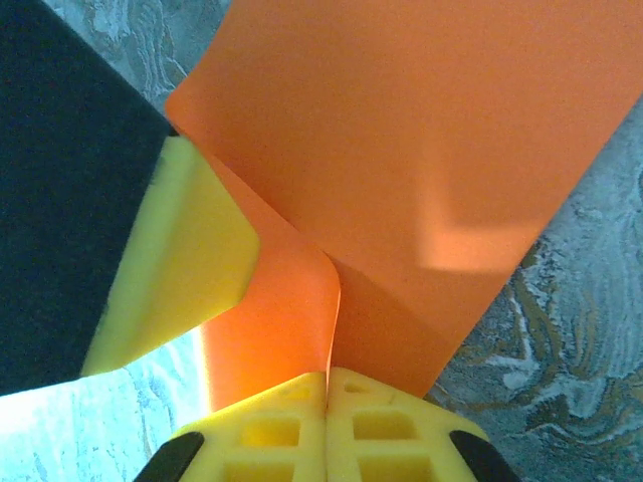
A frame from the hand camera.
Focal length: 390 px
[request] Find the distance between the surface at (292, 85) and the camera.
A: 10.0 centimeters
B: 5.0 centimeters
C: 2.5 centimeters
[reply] A
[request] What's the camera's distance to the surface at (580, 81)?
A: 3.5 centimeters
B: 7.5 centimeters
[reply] B
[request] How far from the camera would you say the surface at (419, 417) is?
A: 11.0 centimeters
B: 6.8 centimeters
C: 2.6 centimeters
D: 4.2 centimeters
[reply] B
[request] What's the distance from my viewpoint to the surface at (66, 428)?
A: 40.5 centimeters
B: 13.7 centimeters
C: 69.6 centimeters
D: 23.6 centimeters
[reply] B
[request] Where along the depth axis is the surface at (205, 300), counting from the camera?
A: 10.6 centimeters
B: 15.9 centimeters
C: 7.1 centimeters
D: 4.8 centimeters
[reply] C
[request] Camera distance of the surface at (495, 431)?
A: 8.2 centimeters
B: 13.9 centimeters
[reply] A
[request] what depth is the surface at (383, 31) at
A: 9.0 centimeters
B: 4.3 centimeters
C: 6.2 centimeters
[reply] A
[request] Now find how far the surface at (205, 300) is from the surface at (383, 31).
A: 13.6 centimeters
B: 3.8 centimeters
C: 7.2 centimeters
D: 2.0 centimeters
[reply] C
